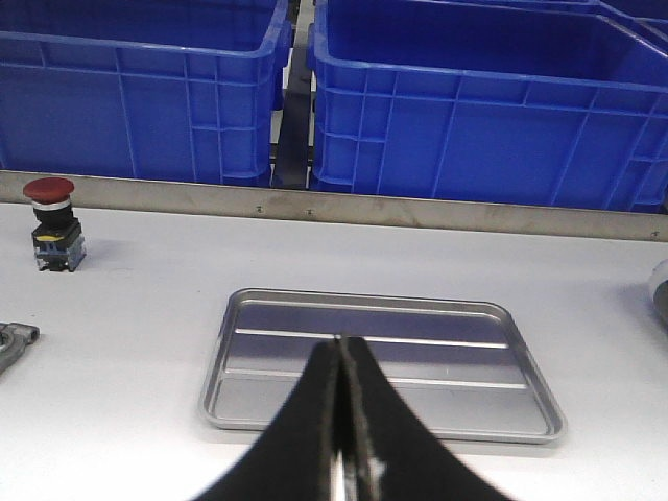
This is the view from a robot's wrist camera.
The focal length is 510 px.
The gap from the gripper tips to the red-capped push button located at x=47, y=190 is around 16 inches.
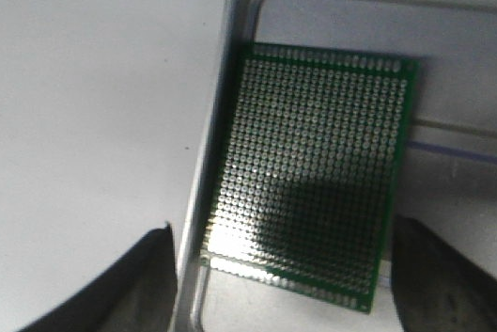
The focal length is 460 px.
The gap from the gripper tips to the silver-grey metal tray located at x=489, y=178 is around 3 inches.
